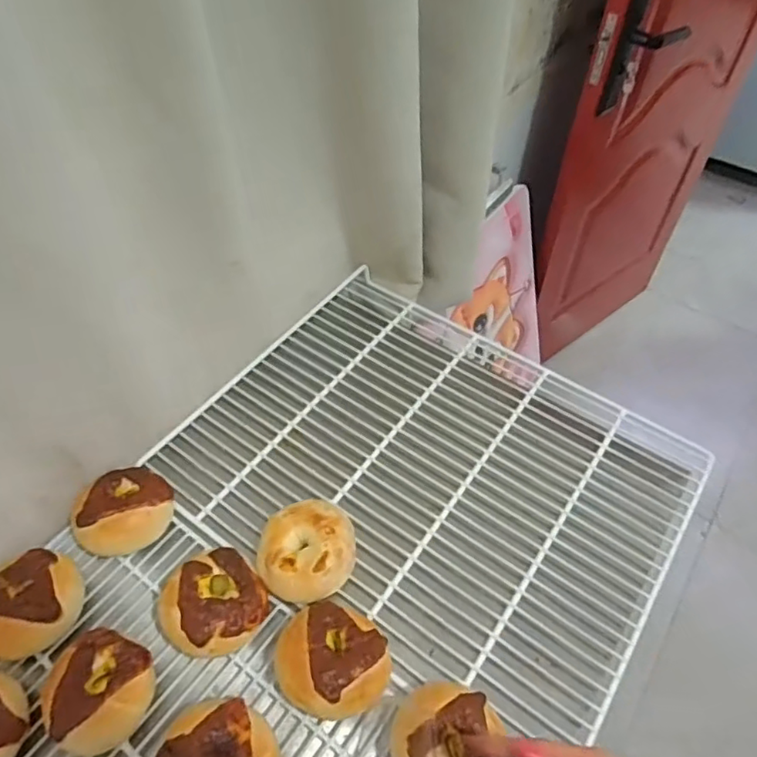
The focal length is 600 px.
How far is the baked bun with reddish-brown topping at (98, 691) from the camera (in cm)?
58.7
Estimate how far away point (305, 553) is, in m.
0.662
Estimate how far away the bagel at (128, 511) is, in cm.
71.5
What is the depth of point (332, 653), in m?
0.585
